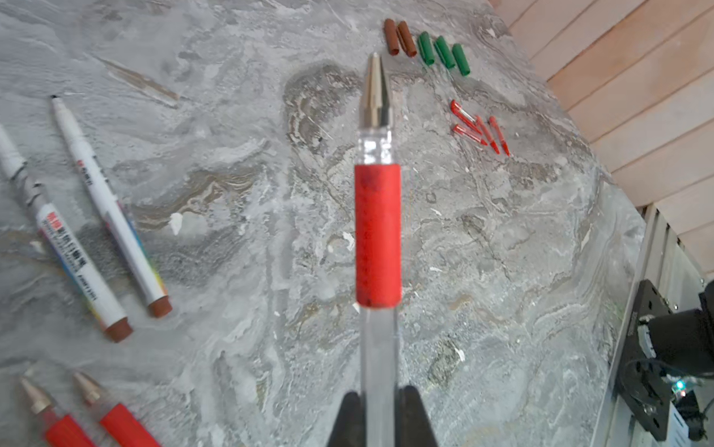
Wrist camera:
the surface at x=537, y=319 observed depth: 36 cm
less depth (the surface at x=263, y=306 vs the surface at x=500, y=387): The surface at x=263, y=306
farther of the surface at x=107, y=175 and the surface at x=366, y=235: The surface at x=107, y=175
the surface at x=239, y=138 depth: 27 cm
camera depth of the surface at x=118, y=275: 21 cm
